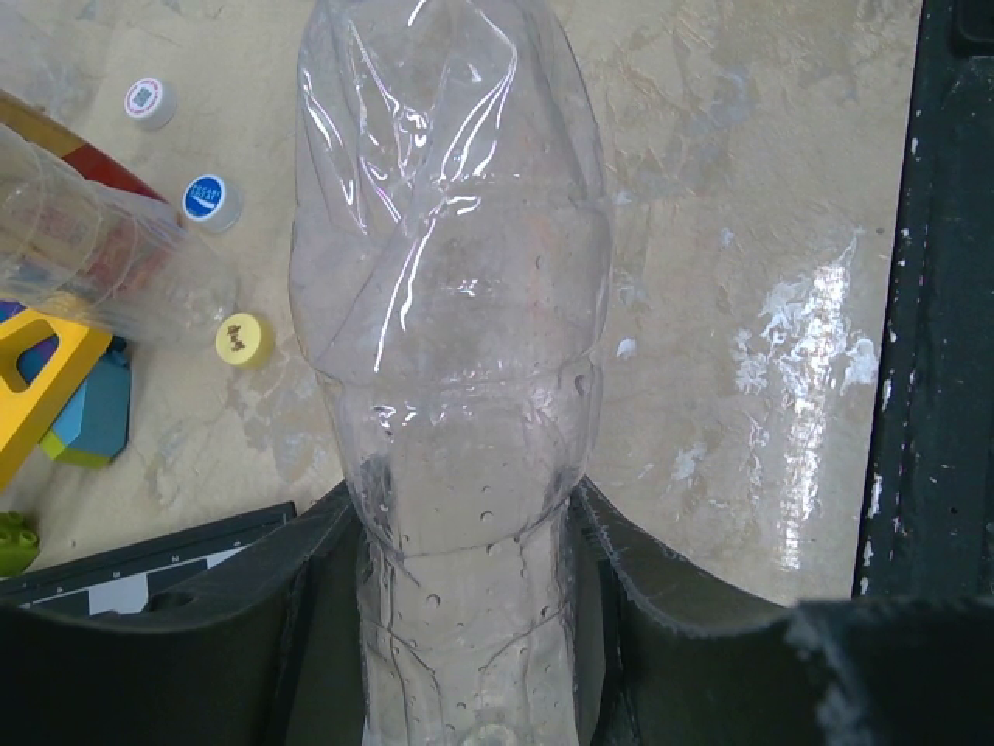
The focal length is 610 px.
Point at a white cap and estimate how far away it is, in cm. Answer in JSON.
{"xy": [149, 101], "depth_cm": 37.7}
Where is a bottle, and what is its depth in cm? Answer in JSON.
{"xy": [95, 255], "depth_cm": 25.2}
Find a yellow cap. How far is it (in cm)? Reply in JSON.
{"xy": [243, 341], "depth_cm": 32.4}
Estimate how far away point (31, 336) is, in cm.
32.0
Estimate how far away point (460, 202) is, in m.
0.081
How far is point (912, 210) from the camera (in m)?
0.264
